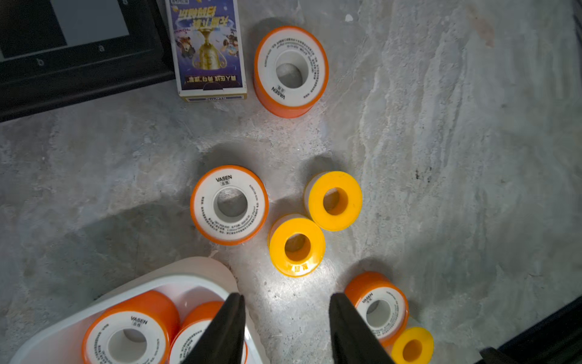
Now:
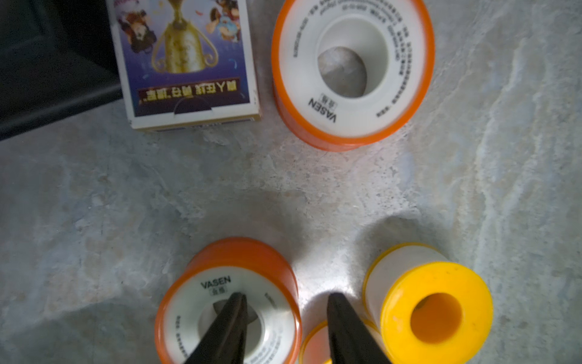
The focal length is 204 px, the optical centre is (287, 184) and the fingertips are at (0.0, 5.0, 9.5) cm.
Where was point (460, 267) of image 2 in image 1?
[345, 174]
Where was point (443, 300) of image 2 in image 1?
[338, 192]
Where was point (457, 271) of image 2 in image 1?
[344, 176]
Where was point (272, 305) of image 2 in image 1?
[253, 191]
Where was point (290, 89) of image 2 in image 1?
[262, 81]
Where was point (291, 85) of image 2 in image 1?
[263, 80]
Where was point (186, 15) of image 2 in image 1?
[211, 41]
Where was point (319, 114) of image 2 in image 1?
[276, 94]
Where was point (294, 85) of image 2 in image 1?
[264, 80]
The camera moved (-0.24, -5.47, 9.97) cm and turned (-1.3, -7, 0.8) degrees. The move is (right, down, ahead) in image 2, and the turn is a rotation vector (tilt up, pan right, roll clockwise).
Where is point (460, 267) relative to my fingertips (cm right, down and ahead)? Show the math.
Match in image 1: (345, 174)
Lens distortion: small
Corrected for the turn = (345, 174) rotated by (1.3, 7, -0.8) degrees = (373, 168)
Parallax in y = 168 − 267 = -99 px
Pixels from centre = 168 − 184 = -16 px
Depth = (focal length × move down − pixels from centre × move ahead) / parallax = (204 × (-5.47) − (-16) × 9.97) / (-99) = (-1115.88 − (-159.52)) / (-99) = -956.36 / (-99) = 9.7 cm
Right of the camera ≈ 8.3 cm
Down from the camera ≈ 3.7 cm
Offset = (right, down, depth) − fingertips = (8.3, 3.7, 9.7) − (0.0, 5.0, 9.5) = (8.3, -1.3, 0.2) cm
Would the fingertips close on that exact spot? no
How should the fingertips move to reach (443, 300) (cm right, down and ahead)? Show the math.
Match in image 1: (338, 192)
Lens distortion: small
Corrected for the turn = (338, 192) rotated by (1.3, 7, -0.8) degrees = (365, 187)
Parallax in y = 187 − 300 = -113 px
Pixels from centre = 187 − 184 = 3 px
Depth = (focal length × move down − pixels from centre × move ahead) / parallax = (204 × (-5.47) − 3 × 9.97) / (-113) = (-1115.88 − 29.91) / (-113) = -1145.79 / (-113) = 10.1 cm
Right of the camera ≈ 7.7 cm
Down from the camera ≈ 5.3 cm
Offset = (right, down, depth) − fingertips = (7.7, 5.3, 10.1) − (0.0, 5.0, 9.5) = (7.7, 0.3, 0.6) cm
Would the fingertips close on that exact spot? no
